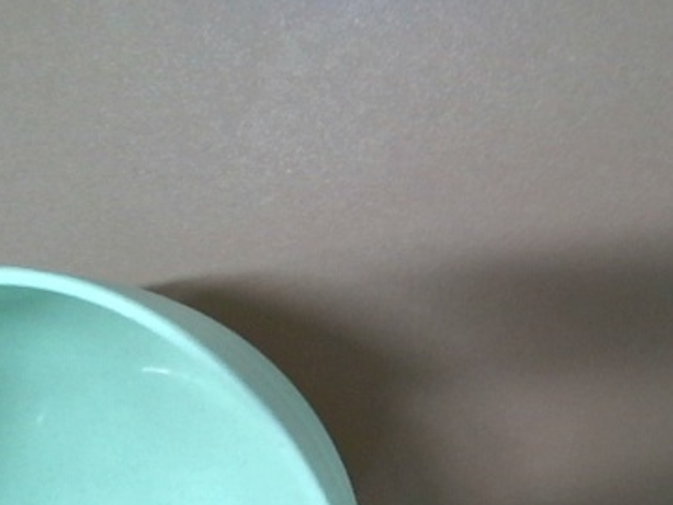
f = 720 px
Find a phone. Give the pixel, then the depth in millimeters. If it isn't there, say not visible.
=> not visible
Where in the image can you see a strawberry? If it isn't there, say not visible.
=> not visible
